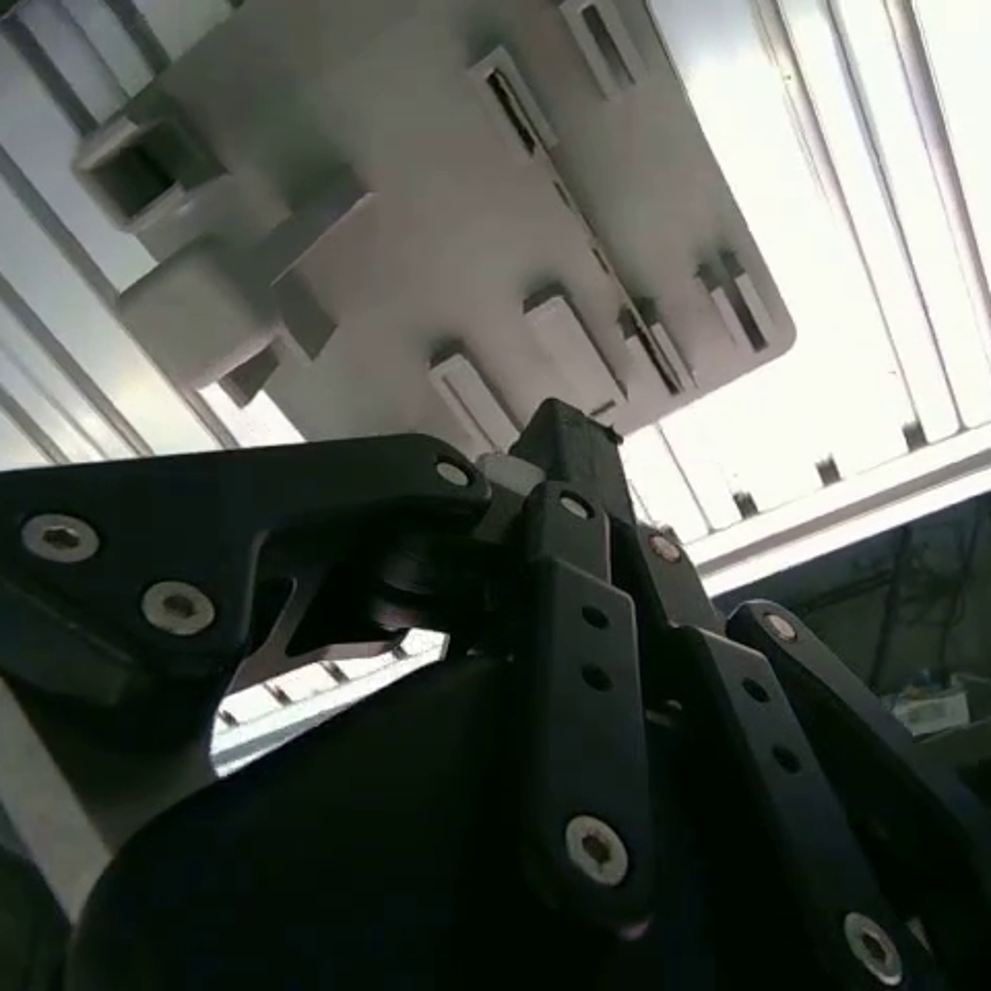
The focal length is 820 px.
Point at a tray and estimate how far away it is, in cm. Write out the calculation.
Pixel: (411, 186)
Edge pixels: (116, 226), (748, 226)
Span in pixels = 748 - 116 = 632 px
Physical span ≈ 23.1 cm
Distance from the camera = focal length * physical span / span in pixels = 820 * 23.1 / 632 = 30.0 cm
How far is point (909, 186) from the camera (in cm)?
30.8
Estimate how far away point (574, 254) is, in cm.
32.0
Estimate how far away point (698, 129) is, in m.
0.295
